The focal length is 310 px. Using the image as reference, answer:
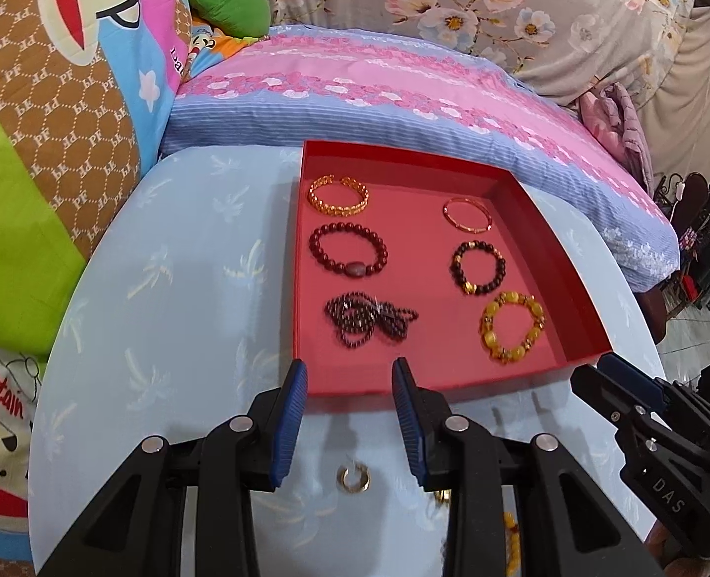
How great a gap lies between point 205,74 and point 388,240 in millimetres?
488

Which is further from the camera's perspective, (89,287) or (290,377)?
(89,287)

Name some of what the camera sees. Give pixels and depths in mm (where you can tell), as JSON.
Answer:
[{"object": "black bead bracelet", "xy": [478, 266]}, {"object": "dark red bead bracelet", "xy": [348, 250]}, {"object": "gold chain cuff", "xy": [338, 194]}, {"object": "red tray", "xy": [446, 162], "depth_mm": 303}, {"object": "yellow bead bracelet", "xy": [512, 325]}, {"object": "tangled dark bead strand", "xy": [370, 318]}]

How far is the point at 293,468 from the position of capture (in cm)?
15.5

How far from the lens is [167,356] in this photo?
0.18 m

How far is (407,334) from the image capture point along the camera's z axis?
218mm

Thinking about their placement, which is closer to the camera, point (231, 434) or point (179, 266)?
point (231, 434)

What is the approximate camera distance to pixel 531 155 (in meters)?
0.41

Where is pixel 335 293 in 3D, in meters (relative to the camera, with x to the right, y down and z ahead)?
(-0.015, 0.004, 0.230)

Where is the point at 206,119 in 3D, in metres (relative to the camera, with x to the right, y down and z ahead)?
(-0.209, -0.239, 0.348)

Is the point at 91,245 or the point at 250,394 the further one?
the point at 91,245

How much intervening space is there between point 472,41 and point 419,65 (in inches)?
17.62

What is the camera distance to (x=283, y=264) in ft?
0.79

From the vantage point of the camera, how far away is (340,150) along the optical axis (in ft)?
0.93

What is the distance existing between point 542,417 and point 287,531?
0.20 m

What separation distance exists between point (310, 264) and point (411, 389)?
0.533ft

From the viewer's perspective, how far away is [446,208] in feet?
1.04

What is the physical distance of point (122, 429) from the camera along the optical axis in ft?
0.46
